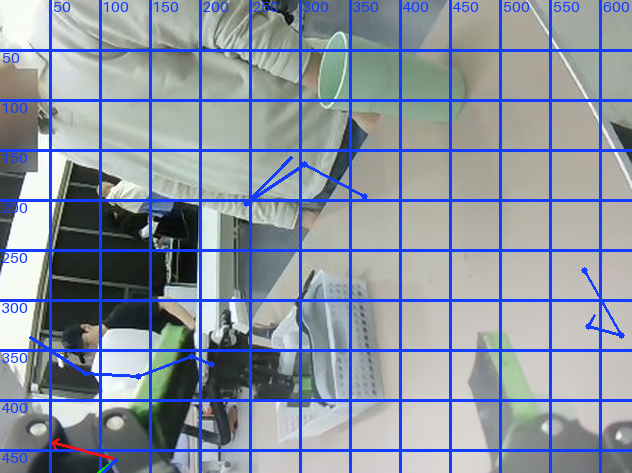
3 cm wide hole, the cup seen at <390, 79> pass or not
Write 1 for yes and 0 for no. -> 0
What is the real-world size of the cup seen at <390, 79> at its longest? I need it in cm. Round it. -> 17
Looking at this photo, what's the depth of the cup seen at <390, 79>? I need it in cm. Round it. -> 56
